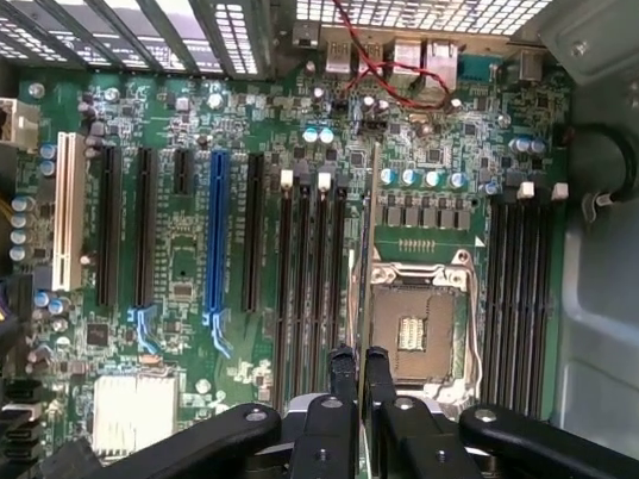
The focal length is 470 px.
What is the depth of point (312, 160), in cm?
27.2
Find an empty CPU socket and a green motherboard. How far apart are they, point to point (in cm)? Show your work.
Empty CPU socket: at (412, 330), depth ≈ 27.6 cm
Green motherboard: at (177, 242), depth ≈ 26.9 cm
Offset in the image plane ≈ 14.5 cm
Depth offset = 27.6 − 26.9 = 0.7 cm
Total distance = √(offset in the image plane² + depth offset²) = √(14.5² + 0.7²) = 14.5 cm
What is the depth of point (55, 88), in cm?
26.2
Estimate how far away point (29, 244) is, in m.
0.260
